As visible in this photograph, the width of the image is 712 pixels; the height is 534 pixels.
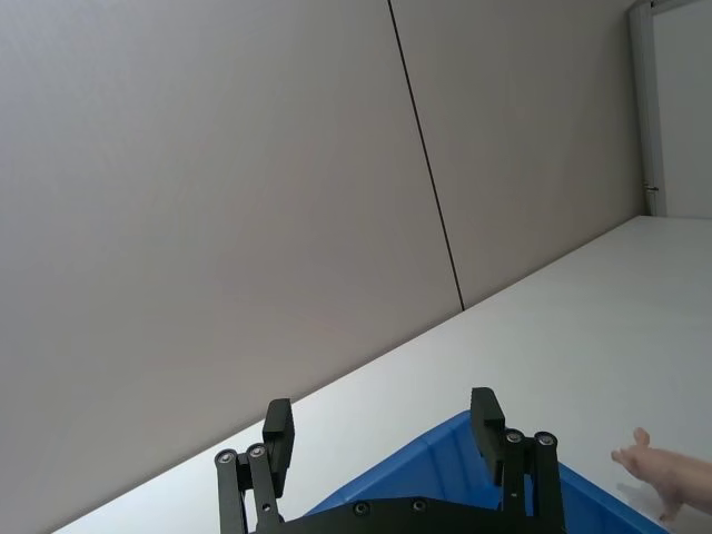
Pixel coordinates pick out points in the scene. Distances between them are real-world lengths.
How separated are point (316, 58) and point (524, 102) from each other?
32.1cm

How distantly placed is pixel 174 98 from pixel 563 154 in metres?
0.56

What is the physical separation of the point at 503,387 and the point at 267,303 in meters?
0.27

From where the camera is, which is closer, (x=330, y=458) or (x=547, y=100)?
(x=330, y=458)

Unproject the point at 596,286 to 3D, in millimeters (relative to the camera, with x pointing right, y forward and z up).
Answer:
(329, 600, -36)

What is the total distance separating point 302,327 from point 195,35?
1.096 ft

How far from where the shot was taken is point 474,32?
579 mm

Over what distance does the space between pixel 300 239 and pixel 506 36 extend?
0.40m

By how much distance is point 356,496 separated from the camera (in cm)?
29.3

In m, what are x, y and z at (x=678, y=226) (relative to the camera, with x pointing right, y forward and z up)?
(0.515, 0.697, 0.054)

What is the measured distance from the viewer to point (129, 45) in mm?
416

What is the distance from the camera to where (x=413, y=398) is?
484mm

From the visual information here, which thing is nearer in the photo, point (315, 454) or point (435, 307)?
point (315, 454)

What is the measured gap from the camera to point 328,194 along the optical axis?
52.6cm

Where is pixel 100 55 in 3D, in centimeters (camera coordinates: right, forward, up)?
(-24.1, 40.7, 19.2)

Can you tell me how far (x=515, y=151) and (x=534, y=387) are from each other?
353 millimetres

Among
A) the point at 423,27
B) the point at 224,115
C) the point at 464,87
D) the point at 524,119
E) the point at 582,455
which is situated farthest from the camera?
the point at 524,119

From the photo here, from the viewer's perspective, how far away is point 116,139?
0.42 m

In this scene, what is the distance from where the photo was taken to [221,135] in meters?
0.46

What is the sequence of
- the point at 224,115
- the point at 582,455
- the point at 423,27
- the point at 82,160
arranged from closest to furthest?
the point at 582,455 < the point at 82,160 < the point at 224,115 < the point at 423,27

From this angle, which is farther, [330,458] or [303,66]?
[303,66]

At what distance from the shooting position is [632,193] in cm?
77.5

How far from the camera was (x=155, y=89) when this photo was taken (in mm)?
431
